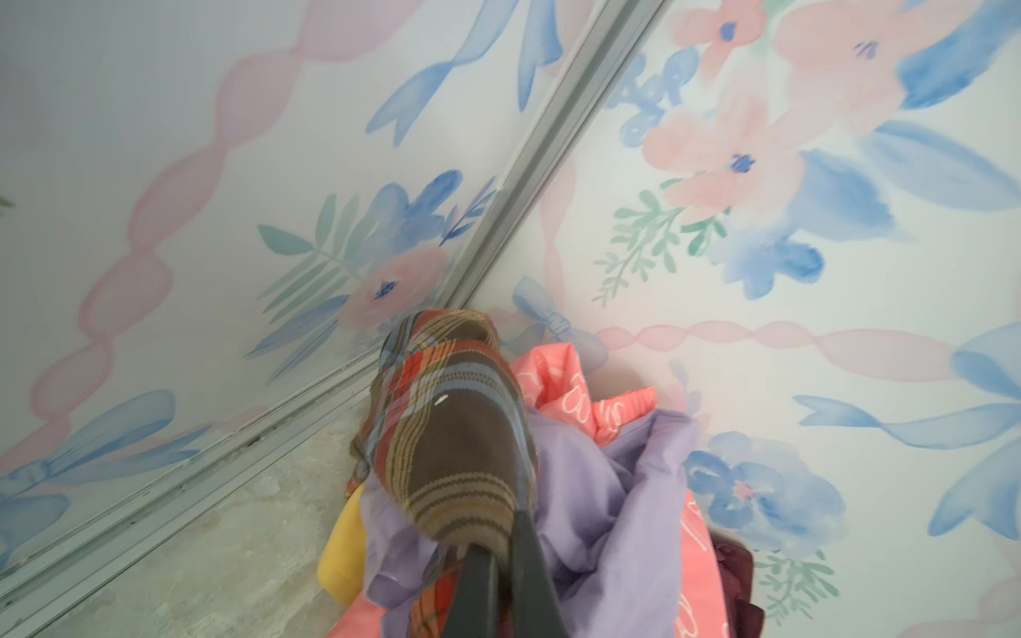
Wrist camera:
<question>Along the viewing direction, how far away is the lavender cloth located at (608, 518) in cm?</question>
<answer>25.8 cm</answer>
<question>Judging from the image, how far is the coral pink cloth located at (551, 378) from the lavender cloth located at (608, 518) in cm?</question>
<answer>12.2 cm</answer>
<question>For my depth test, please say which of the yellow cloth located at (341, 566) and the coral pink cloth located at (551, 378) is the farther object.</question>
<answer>the coral pink cloth</answer>
